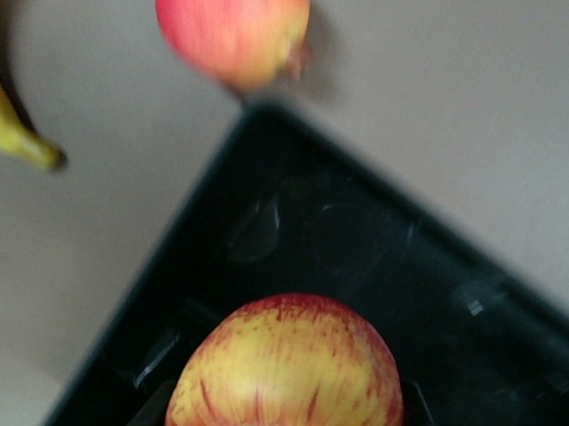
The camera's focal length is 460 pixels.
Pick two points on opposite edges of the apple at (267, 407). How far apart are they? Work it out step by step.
Actual span ≈ 6.7 cm
Opposite edges: (168, 407), (403, 407)
Span in the image = 403 - 168 = 235 px
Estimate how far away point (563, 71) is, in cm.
26.1
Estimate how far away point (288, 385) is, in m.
0.12
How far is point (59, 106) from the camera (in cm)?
30.3
